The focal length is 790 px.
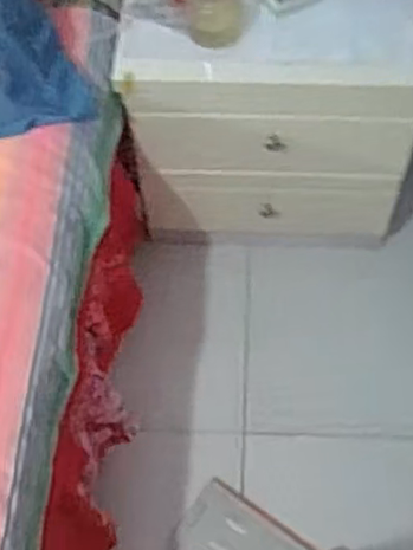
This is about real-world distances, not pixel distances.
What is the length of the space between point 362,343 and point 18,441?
30.53 inches

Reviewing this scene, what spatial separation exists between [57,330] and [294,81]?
0.485 m

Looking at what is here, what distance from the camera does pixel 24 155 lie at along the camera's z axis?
1.033 meters

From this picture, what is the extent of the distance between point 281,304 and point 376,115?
0.462m

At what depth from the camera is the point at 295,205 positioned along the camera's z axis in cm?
134.0

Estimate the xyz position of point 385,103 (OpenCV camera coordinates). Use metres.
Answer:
(0.260, -0.250, 1.125)

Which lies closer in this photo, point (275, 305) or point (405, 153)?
point (405, 153)

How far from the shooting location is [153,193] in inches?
58.52

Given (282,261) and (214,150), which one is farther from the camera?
(282,261)

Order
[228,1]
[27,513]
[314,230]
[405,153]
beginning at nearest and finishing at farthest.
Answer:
[27,513]
[228,1]
[405,153]
[314,230]

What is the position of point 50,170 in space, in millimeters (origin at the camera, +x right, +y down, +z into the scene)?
(-203, -136, 1025)

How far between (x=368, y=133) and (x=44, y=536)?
713 millimetres

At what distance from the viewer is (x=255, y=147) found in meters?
1.219

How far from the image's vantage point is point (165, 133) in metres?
1.198

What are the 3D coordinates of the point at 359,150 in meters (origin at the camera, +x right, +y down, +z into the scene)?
(0.237, -0.193, 1.207)

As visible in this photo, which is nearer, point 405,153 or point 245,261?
point 405,153

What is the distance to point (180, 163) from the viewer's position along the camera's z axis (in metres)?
1.265

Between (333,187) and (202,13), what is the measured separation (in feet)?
1.240

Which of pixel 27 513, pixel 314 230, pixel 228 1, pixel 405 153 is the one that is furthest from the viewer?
pixel 314 230

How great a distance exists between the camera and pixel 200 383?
1.399 metres

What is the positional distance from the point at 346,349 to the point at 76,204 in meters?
0.659

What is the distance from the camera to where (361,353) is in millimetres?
1472

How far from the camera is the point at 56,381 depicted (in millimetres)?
948
